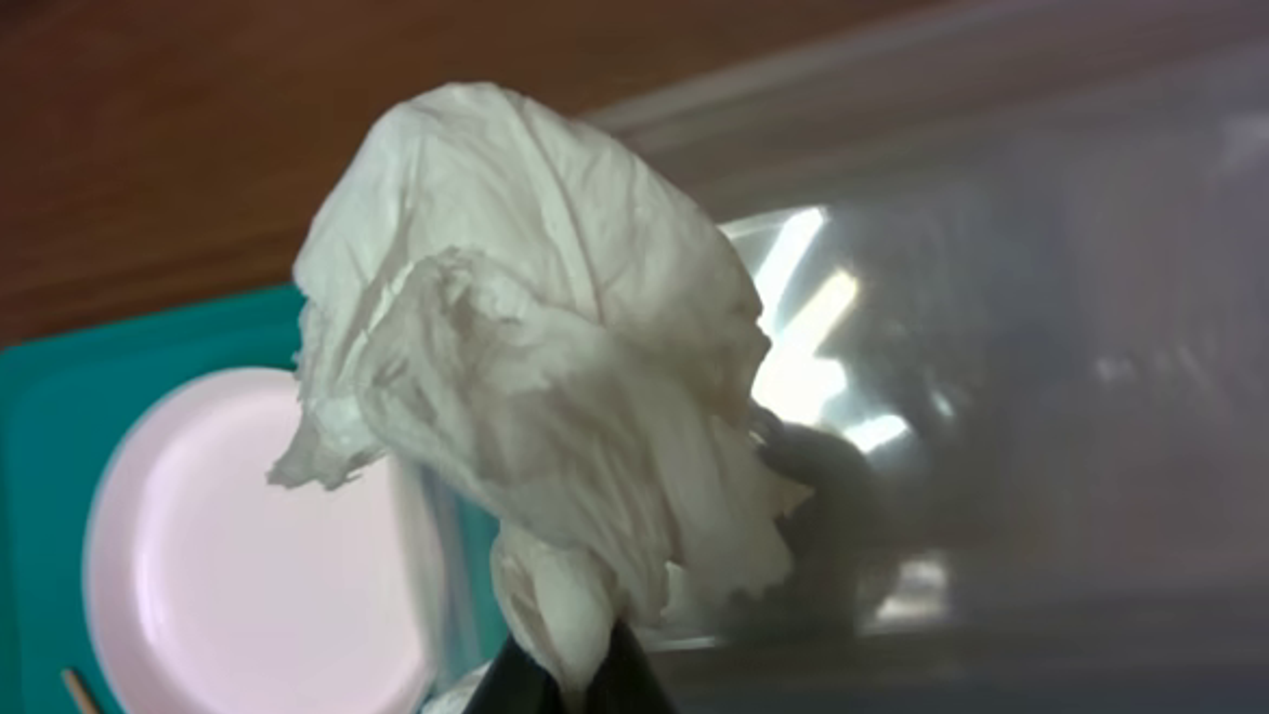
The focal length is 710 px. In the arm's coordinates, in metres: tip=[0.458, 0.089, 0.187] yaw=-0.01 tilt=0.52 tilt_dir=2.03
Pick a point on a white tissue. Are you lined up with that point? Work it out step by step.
White tissue: pixel (535, 345)
Going straight down, the gripper lands at: (692, 491)
Gap right in the picture ≈ -0.008 m
Gap up in the picture ≈ 0.042 m
Picture right, in the arm's axes = (cos(yaw), sin(yaw)) = (cos(-0.01), sin(-0.01)) = (1.000, -0.010)
Picture up, in the arm's axes = (-sin(yaw), cos(yaw)) = (0.010, 1.000)
Move = gap right × picture right + gap up × picture up = -0.008 × (1.000, -0.010) + 0.042 × (0.010, 1.000) = (-0.008, 0.042) m
Goal = tip + move = (0.458, 0.089) + (-0.008, 0.042) = (0.450, 0.131) m
Length of the move = √((-0.008)² + 0.042²) = 0.043 m
Lined up (within 0.02 m)? 0.043 ≥ 0.02, so no
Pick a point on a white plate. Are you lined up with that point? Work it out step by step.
White plate: pixel (252, 604)
Going straight down, the gripper lands at: (692, 491)
Gap right in the picture ≈ -0.202 m
Gap up in the picture ≈ -0.061 m
Picture right, in the arm's axes = (cos(yaw), sin(yaw)) = (cos(-0.01), sin(-0.01)) = (1.000, -0.010)
Picture up, in the arm's axes = (-sin(yaw), cos(yaw)) = (0.010, 1.000)
Move = gap right × picture right + gap up × picture up = -0.202 × (1.000, -0.010) + (-0.061) × (0.010, 1.000) = (-0.203, -0.059) m
Goal = tip + move = (0.458, 0.089) + (-0.203, -0.059) = (0.255, 0.030) m
Length of the move = √((-0.203)² + (-0.059)²) = 0.211 m
Lined up (within 0.02 m)? 0.211 ≥ 0.02, so no
